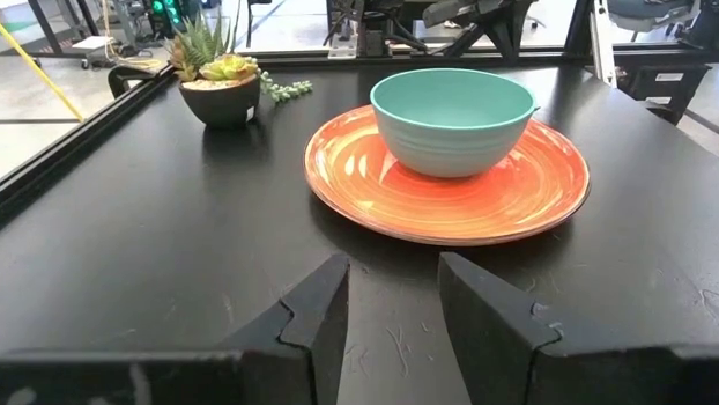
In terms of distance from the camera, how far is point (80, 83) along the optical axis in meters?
3.285

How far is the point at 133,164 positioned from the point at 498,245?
1.290 ft

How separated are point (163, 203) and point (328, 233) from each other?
0.170m

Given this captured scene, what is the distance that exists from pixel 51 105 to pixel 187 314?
3.619 metres

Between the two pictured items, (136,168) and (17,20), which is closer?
(136,168)

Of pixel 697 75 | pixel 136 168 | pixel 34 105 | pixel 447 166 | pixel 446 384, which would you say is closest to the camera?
pixel 446 384

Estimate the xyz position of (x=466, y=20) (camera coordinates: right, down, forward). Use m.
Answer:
(0.137, -0.233, 0.478)

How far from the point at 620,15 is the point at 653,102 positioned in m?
2.970

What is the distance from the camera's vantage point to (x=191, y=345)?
231 millimetres

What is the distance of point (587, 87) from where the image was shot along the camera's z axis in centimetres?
56.9

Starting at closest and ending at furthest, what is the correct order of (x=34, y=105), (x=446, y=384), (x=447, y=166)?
(x=446, y=384) → (x=447, y=166) → (x=34, y=105)

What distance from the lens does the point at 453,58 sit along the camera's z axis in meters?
0.688

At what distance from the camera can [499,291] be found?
3.09 inches

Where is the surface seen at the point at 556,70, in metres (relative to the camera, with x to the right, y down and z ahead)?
(0.340, -0.228, 0.640)

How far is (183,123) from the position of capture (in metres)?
0.511

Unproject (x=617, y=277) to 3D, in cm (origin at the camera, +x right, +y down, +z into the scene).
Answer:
(18.5, 5.4, 26.4)

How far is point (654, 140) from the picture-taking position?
427mm

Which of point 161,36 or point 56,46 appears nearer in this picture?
point 56,46

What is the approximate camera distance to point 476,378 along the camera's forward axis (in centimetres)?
8.0

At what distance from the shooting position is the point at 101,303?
26.1cm

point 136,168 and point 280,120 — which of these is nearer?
point 136,168

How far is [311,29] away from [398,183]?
146.30 inches

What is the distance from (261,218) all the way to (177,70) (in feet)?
0.900
